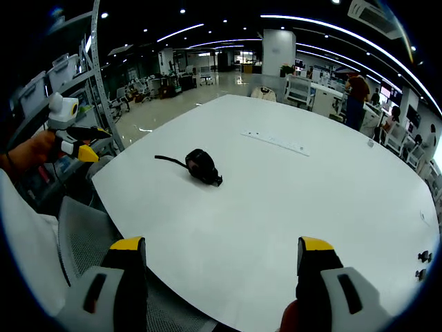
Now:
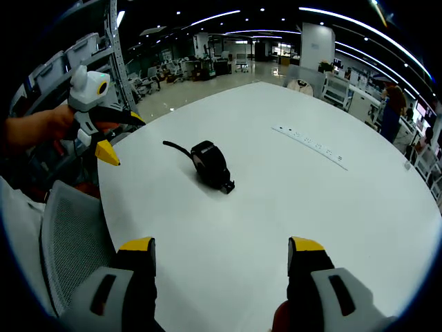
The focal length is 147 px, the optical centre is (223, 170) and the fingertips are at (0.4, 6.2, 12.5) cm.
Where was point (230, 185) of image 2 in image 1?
[219, 179]
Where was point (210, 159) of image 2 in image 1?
[202, 162]
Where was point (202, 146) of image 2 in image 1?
[195, 153]
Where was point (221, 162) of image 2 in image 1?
[210, 164]
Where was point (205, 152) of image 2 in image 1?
[198, 157]
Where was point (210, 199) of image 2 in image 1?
[204, 193]
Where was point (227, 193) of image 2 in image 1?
[218, 186]
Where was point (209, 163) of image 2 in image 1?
[202, 164]
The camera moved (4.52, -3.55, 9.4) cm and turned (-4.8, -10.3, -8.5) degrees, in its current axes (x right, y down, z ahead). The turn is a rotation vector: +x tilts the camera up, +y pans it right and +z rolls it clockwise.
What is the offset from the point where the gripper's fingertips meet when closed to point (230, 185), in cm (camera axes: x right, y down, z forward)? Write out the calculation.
In image 1: (219, 179)
Lens distortion: small
Without the rotation = (219, 179) rotated by (4.8, 10.3, 8.5) degrees = (245, 168)
Disparity in y = 168 - 185 = -17 px
Pixels from centre = 168 - 170 = -2 px
Depth = (focal length * move down - pixels from centre * move ahead) / disparity = (147 * (-3.55) - (-2) * 9.4) / (-17) = (-521.85 - (-18.8)) / (-17) = -503.05 / (-17) = 29.6 cm
Right of the camera = (x - centre x) * depth / focal length = (230 - 223) * 29.6 / 147 = 1.4 cm
Down from the camera = (y - centre y) * depth / focal length = (185 - 170) * 29.6 / 147 = 3.0 cm
From the fingertips = (right, down, depth) - fingertips = (1.4, 3.0, 29.6) - (0.4, 6.2, 12.5) = (1.0, -3.2, 17.1) cm
Between the fingers? no
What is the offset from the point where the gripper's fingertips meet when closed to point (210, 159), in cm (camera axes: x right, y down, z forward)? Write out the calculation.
In image 1: (202, 162)
Lens distortion: small
Without the rotation = (202, 162) rotated by (4.8, 10.3, 8.5) degrees = (231, 149)
Disparity in x = 231 - 210 = 21 px
Pixels from centre = 231 - 223 = 8 px
Depth = (focal length * move right - pixels from centre * move ahead) / disparity = (147 * 4.52 - 8 * 9.4) / 21 = (664.44 - 75.2) / 21 = 589.24 / 21 = 28.1 cm
Right of the camera = (x - centre x) * depth / focal length = (210 - 223) * 28.1 / 147 = -2.5 cm
Down from the camera = (y - centre y) * depth / focal length = (159 - 170) * 28.1 / 147 = -2.1 cm
From the fingertips = (right, down, depth) - fingertips = (-2.5, -2.1, 28.1) - (0.4, 6.2, 12.5) = (-2.9, -8.3, 15.6) cm
Between the fingers? no
